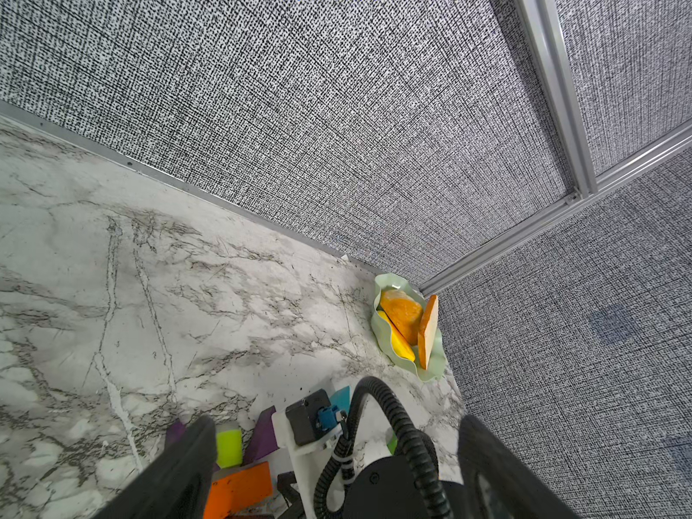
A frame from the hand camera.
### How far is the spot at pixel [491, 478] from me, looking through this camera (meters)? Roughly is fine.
0.07

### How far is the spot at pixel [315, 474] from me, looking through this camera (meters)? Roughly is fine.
0.20

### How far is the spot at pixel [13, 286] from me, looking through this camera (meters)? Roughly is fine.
0.23

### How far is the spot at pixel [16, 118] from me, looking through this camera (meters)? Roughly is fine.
0.30

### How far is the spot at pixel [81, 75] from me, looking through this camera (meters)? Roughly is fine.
0.32

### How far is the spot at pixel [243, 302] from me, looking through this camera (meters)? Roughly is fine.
0.39

